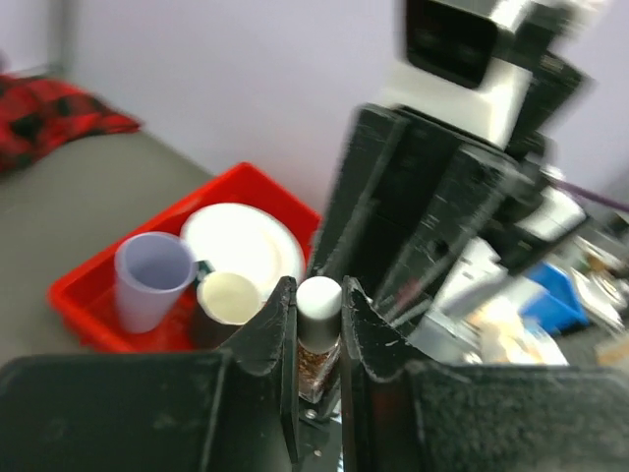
If an ultrasonic sensor beside the lens pinged both, which echo would return first: the white cap @ (x=318, y=300) or the cream cup @ (x=228, y=295)?
A: the cream cup B: the white cap
B

If the arm drove the camera straight at either of the white cap @ (x=318, y=300) or the cream cup @ (x=228, y=295) at the same speed, which would leave less time to stop before impact?
A: the white cap B: the cream cup
A

